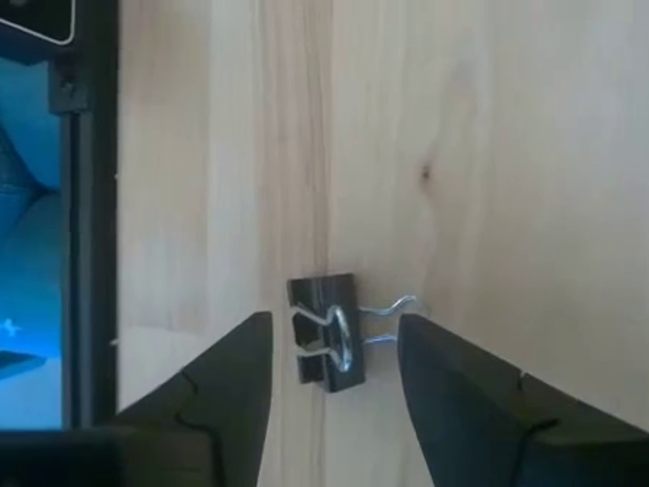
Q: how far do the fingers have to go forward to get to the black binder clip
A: 26 millimeters.
